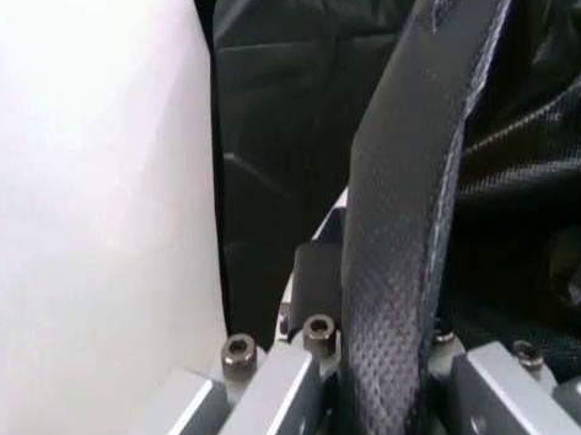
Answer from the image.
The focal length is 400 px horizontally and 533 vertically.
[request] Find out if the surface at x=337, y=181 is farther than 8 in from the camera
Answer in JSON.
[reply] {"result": true}
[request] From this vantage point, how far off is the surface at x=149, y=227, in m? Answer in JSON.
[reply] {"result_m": 0.369}
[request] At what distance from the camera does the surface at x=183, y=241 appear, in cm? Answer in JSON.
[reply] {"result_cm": 38.5}
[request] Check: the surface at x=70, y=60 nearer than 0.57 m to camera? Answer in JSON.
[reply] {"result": true}
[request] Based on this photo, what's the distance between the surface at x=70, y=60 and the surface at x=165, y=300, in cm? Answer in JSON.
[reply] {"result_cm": 17.9}
